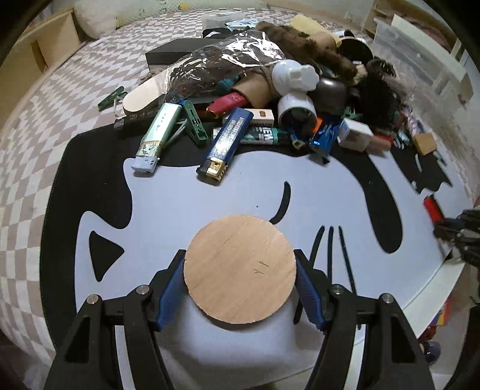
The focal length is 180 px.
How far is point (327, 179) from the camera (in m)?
0.16
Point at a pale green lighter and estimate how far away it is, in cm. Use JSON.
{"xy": [156, 135], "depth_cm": 15.3}
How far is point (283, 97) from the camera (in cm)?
17.2
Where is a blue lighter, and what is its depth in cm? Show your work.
Location: (226, 144)
Endpoints: (214, 137), (236, 149)
Span in the image = sqrt((236 - 214)^2 + (149 - 137)^2) = 25 px
Actual span: about 2.2 cm
Distance from the camera = focal length * actual span / span in the image = 180 * 2.2 / 25 = 15.8 cm
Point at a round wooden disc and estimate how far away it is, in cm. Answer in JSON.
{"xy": [239, 268], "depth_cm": 9.7}
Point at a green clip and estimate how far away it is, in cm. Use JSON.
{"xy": [194, 124], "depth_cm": 16.5}
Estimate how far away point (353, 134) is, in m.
0.17
